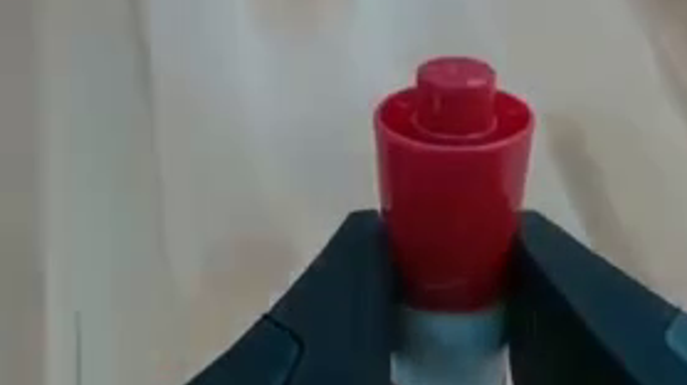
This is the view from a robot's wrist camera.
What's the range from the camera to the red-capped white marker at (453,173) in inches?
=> ~3.5 in
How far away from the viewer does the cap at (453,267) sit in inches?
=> ~3.7 in
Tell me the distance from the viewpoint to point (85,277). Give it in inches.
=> ~11.1 in
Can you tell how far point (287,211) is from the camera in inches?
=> ~10.7 in
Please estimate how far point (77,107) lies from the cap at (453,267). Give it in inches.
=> ~10.1 in
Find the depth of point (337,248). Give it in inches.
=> ~3.6 in
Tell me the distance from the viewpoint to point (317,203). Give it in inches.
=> ~10.6 in
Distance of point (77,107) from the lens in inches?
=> ~12.5 in
